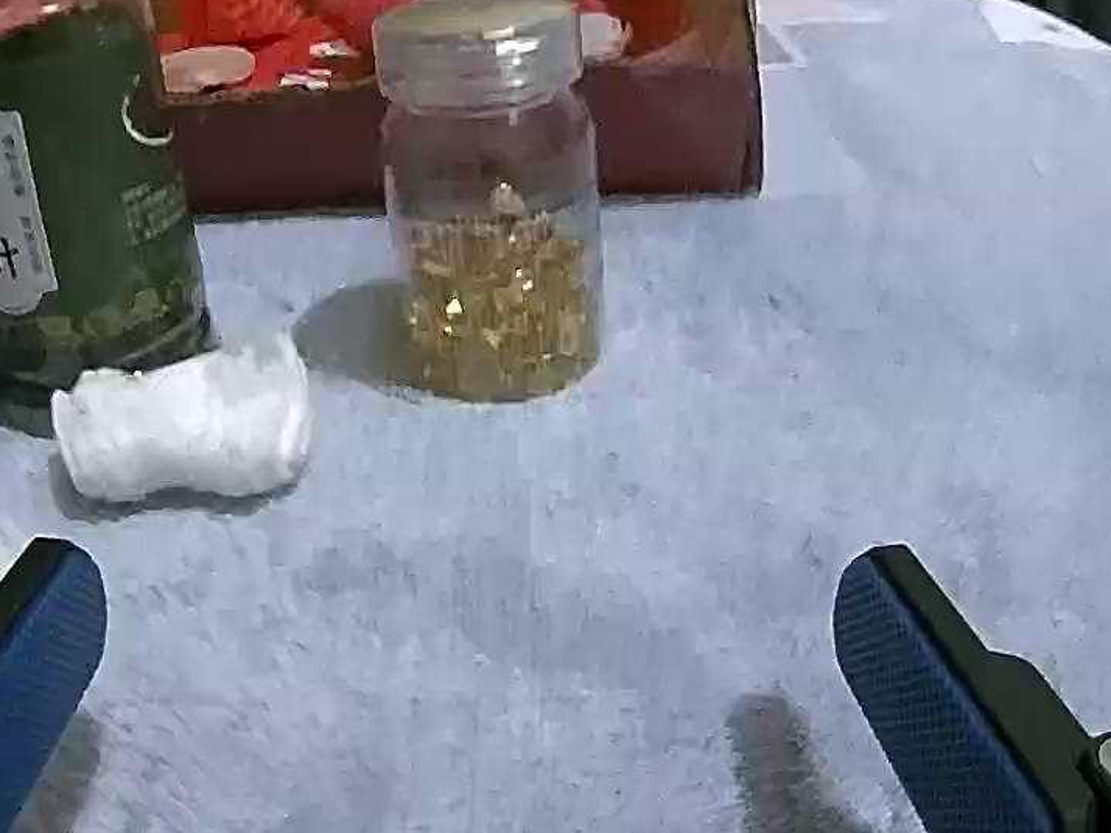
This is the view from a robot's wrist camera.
If the white cotton wad near column 224, row 421 is struck on the side facing away from the small gold-lidded jar near column 492, row 196, which way does it get knocked from the camera's view, left or right?

right

Which would survive longer if the image were gradually cropped from the right: the small gold-lidded jar near column 492, row 196 or the white cotton wad near column 224, row 421?

the white cotton wad

